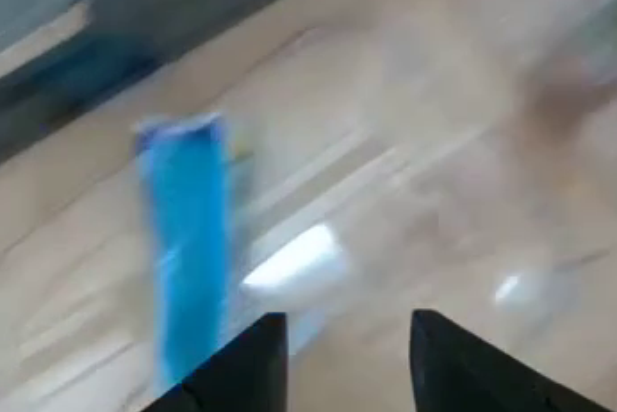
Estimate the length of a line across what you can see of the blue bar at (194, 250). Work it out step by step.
True span ~ 3.0 cm
Edges: (156, 254), (235, 246)
Apparent span = sqrt((235 - 156)**2 + (254 - 246)**2) = 79 px
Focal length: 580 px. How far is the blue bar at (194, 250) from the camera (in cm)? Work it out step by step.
Depth = focal length * true span / apparent span = 580 * 3.0 / 79 = 22.0 cm
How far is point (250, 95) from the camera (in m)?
0.232
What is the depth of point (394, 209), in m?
0.223
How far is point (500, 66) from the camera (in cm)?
23.4
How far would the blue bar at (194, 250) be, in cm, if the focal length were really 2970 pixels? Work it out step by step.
Depth = focal length * true span / apparent span = 2970 * 3.0 / 79 = 112.8 cm
